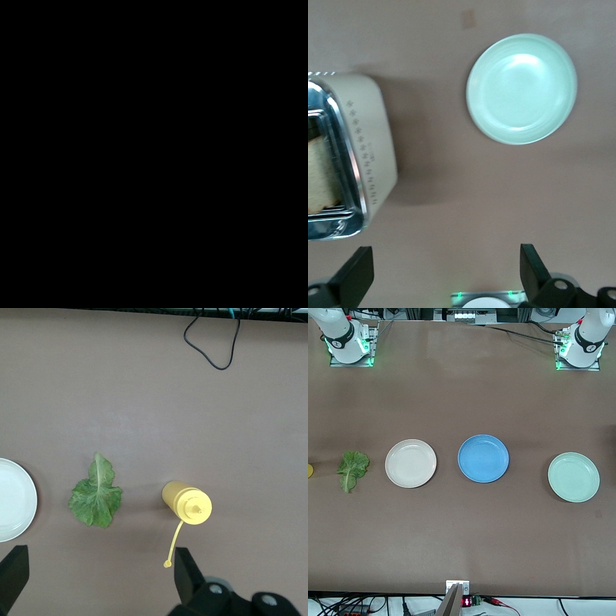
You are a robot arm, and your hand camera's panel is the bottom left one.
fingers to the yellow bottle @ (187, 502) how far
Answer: 0.290 meters
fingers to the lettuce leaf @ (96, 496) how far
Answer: 0.417 meters
